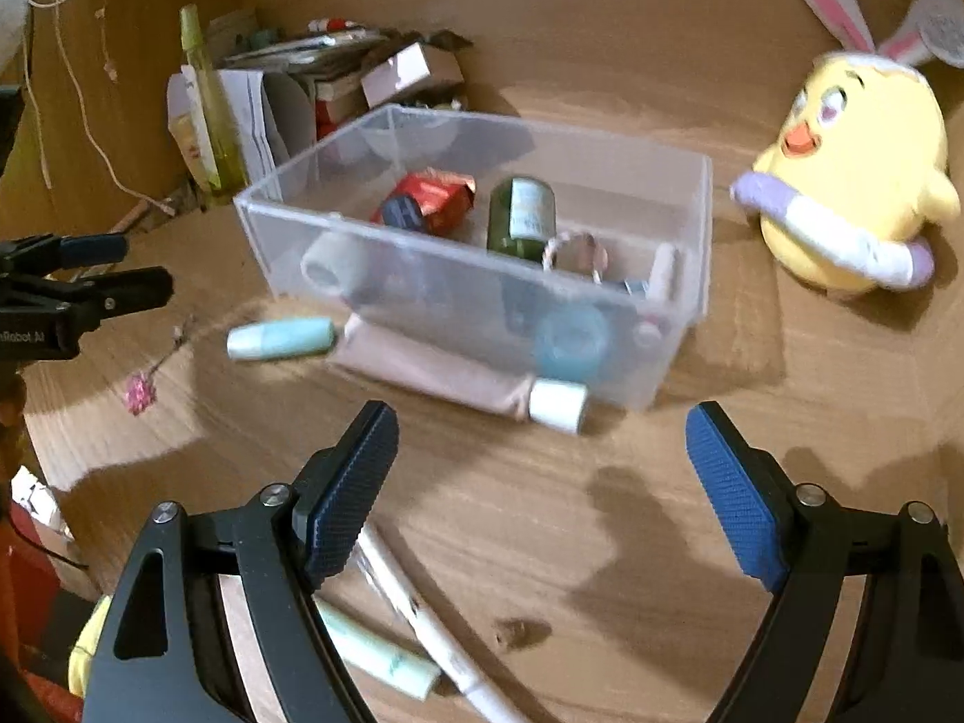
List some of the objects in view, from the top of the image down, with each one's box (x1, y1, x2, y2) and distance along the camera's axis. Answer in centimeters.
yellow-green glass bottle: [180, 5, 247, 199]; 34.5 cm
small white box: [362, 42, 464, 109]; 32.2 cm
clear plastic bin: [236, 106, 711, 409]; 19.2 cm
red snack package: [371, 169, 476, 237]; 28.9 cm
dark green bottle: [487, 176, 556, 264]; 23.5 cm
pink tube: [328, 315, 588, 433]; 21.5 cm
teal tube: [227, 317, 336, 360]; 21.3 cm

